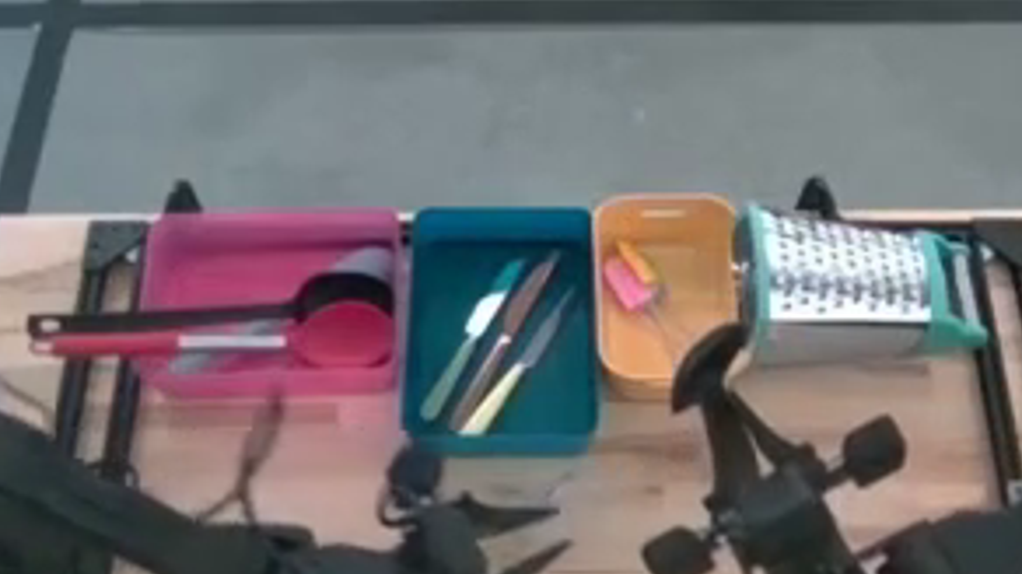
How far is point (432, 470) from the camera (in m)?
0.81
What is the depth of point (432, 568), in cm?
74.9
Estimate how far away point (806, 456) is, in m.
0.74
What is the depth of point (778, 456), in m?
0.74
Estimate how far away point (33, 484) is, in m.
0.68
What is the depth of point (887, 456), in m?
0.72
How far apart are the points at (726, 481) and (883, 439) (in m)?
0.10
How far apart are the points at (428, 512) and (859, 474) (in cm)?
28.4
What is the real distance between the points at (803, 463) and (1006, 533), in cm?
13.3
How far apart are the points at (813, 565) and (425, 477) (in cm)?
28.0
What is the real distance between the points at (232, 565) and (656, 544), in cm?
28.6
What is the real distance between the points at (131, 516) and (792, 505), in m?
0.42
